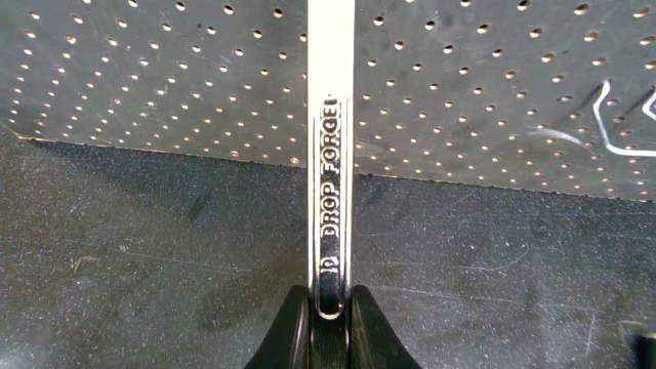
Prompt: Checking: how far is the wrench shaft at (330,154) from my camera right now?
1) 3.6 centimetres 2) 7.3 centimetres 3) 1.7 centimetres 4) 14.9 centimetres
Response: 2

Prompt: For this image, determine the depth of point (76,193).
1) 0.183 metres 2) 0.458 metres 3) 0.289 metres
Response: 3

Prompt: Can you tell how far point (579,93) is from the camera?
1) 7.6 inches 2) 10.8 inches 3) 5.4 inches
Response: 1

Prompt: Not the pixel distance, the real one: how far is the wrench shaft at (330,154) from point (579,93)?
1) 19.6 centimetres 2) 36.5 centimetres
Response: 1

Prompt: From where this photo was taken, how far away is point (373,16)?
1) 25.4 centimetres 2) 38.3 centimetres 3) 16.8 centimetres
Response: 3

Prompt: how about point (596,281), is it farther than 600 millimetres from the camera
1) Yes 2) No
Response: 2

